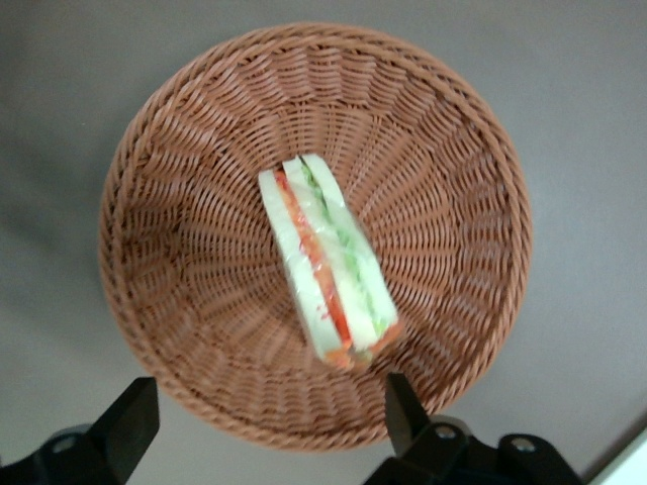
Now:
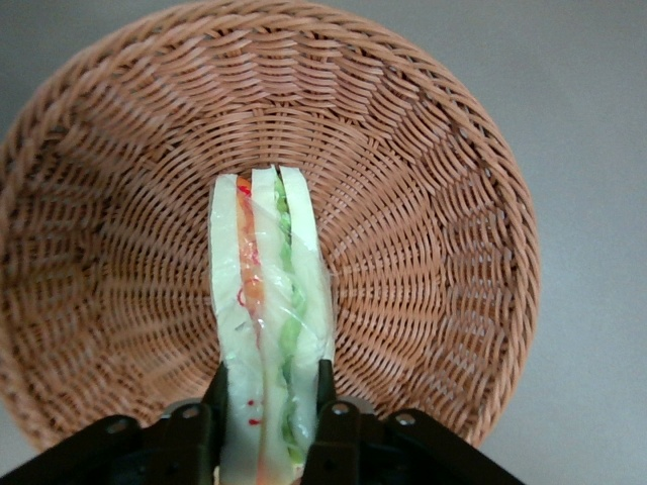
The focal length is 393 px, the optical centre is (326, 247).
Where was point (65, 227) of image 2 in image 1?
[155, 231]
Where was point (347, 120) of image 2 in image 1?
[353, 106]
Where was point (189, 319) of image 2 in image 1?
[259, 286]
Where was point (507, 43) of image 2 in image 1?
[473, 16]
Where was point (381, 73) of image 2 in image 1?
[375, 65]
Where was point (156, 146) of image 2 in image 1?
[209, 155]
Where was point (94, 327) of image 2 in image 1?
[187, 305]
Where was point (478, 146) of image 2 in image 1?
[461, 106]
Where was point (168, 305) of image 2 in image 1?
[241, 278]
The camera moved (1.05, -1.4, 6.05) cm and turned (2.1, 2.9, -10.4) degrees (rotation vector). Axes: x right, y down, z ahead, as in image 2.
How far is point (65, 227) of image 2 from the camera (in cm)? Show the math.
In image 1: (155, 231)
Lens distortion: small
Corrected for the turn = (155, 231) rotated by (-2.1, -2.9, 10.4) degrees = (136, 212)
Parallax in x = 136 − 65 = 71 px
Pixels from centre = 136 − 326 = -190 px
Depth = (focal length × move right − pixels from centre × move ahead) / parallax = (393 × 1.05 − (-190) × 6.05) / 71 = (412.65 − (-1149.5)) / 71 = 1562.15 / 71 = 22.0 cm
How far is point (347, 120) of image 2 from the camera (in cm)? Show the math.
In image 1: (353, 106)
Lens distortion: small
Corrected for the turn = (353, 106) rotated by (-2.1, -2.9, 10.4) degrees = (356, 128)
Parallax in x = 356 − 347 = 9 px, too small to triangulate
Depth ≈ 23.0 cm
